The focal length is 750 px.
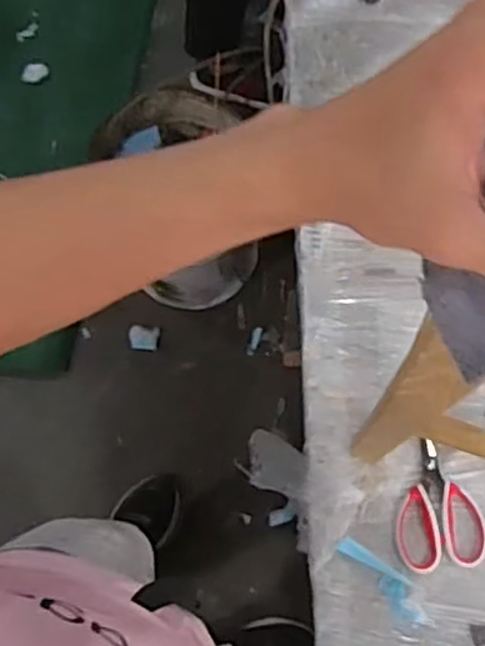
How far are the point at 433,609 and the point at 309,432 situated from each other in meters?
0.237

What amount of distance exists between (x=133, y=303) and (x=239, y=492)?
432mm

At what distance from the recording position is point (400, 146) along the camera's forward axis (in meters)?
0.234

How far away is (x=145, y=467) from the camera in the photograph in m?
1.451

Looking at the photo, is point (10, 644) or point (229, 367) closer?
point (10, 644)

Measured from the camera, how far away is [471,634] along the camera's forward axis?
2.561 feet

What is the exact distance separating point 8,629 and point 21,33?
1.672 meters

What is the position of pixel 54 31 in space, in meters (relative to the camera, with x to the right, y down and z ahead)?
(-0.412, -0.646, 1.766)

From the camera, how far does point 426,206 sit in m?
0.236

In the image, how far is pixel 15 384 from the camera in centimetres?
148.2

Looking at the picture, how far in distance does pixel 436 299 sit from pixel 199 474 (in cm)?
123.1

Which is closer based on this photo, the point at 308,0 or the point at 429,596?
the point at 429,596

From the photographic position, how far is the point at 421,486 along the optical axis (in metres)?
0.827

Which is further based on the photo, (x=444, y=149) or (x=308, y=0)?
(x=308, y=0)

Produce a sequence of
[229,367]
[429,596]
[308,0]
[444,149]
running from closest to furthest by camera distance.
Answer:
[444,149] → [429,596] → [308,0] → [229,367]

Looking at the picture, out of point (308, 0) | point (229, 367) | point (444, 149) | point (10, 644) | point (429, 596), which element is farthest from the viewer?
point (229, 367)

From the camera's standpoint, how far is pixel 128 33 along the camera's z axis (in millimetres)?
1764

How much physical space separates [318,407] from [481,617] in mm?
292

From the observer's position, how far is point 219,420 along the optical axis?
4.848ft

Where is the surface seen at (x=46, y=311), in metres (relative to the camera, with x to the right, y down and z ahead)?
(-0.084, -0.004, 0.341)

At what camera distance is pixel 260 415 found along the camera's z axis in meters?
1.462

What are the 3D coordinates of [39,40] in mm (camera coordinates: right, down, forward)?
(-443, -622, 1756)

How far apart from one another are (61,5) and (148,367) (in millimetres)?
873
